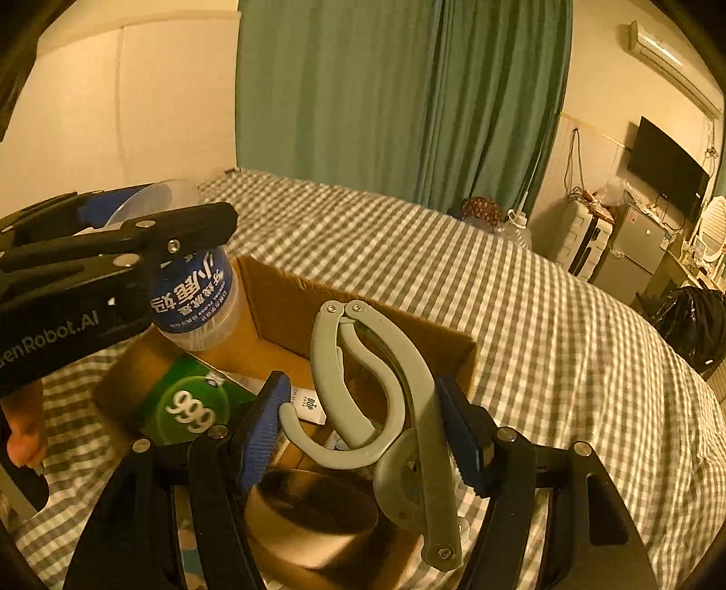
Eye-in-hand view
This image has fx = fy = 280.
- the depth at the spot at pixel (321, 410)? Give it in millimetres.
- 237 millimetres
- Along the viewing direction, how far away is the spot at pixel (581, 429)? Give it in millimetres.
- 205 millimetres
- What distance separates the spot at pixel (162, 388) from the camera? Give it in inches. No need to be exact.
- 6 inches
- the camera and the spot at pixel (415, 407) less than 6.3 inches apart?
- yes
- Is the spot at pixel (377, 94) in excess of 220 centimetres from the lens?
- no
